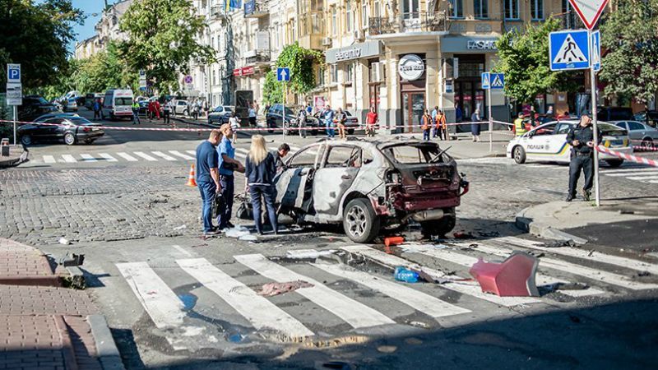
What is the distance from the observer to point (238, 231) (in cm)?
1393

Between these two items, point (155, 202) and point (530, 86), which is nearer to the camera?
point (155, 202)

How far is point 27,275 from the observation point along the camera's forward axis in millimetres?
9555

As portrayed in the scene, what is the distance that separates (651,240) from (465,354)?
6694 mm

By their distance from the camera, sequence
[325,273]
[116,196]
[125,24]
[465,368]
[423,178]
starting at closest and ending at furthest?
[465,368], [325,273], [423,178], [116,196], [125,24]

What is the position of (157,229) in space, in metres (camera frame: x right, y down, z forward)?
(-3.12, 0.81, 14.62)

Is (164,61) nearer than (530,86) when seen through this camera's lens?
No

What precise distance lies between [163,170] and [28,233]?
11895 millimetres

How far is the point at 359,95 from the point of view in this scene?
1988 inches

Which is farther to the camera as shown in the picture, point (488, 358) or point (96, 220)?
point (96, 220)

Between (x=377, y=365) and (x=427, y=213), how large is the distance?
632 centimetres

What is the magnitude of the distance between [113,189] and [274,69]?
46.2 meters

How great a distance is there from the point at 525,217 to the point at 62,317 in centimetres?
935

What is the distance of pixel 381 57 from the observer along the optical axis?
153ft

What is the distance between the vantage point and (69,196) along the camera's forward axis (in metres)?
19.3

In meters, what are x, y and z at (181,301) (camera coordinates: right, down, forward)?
(-1.63, 1.28, 8.88)

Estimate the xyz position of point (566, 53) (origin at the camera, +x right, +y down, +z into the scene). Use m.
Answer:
(4.49, -2.50, 15.22)

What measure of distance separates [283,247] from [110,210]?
587 centimetres

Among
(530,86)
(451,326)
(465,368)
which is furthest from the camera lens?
(530,86)

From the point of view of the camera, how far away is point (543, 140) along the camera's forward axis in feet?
88.5

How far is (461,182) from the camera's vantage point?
1311cm

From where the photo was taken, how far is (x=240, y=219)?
15914mm

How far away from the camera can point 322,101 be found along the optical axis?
4694cm
